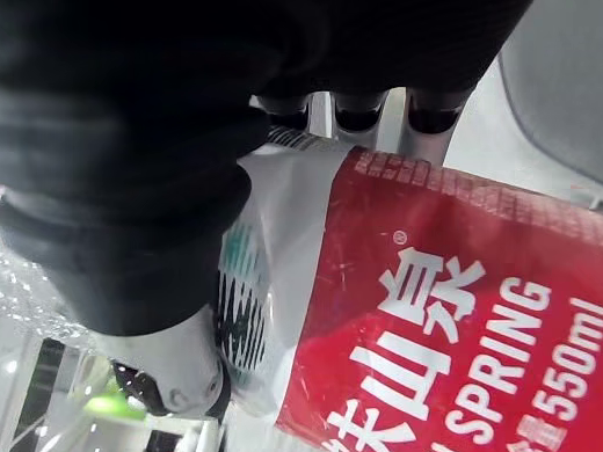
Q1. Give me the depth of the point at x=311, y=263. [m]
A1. 0.075 metres.

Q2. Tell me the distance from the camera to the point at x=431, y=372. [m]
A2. 0.066 metres.

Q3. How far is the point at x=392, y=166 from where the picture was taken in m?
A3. 0.084 metres.

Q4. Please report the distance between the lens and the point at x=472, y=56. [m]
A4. 0.067 metres.

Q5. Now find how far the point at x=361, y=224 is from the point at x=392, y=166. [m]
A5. 0.018 metres.

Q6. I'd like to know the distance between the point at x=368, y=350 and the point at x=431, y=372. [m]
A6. 0.013 metres.

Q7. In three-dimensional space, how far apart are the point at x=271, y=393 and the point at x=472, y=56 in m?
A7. 0.081 metres.

